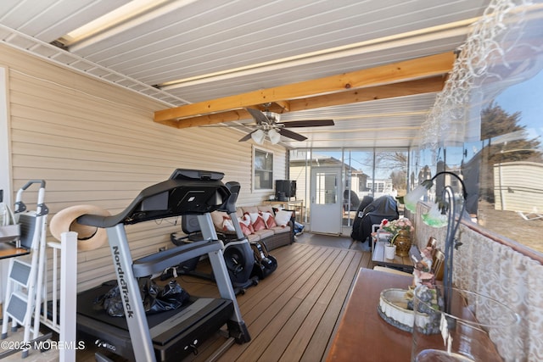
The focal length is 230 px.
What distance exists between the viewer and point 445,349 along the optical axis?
91 cm

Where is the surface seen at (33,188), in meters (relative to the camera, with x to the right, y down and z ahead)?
(-2.72, 0.09, 2.67)

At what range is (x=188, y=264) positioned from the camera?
4043 mm

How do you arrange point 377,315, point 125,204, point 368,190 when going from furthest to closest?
point 368,190
point 125,204
point 377,315

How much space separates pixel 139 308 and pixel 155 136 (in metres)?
3.08

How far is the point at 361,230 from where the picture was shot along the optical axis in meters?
6.61

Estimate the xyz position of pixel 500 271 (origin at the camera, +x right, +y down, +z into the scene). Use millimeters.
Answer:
(1041, 413, 1066)

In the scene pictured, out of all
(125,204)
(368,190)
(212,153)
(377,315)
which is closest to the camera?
(377,315)

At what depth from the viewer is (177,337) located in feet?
6.19

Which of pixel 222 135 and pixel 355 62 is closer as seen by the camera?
pixel 355 62

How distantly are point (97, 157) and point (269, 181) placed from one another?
5.09m

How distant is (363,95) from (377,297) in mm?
2499

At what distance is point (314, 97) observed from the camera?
3.44m

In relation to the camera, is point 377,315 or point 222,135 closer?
point 377,315

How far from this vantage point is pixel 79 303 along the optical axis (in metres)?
2.49

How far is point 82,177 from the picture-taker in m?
3.07

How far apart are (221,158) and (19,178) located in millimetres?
3409

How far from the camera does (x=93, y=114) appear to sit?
3.19 meters

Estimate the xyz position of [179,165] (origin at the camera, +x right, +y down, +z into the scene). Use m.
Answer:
(-1.77, -0.29, 4.50)

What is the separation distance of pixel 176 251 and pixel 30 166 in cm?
212

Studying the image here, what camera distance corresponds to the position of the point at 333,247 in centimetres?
596

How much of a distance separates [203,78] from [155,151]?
1.61 meters

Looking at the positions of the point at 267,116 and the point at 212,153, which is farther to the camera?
the point at 212,153
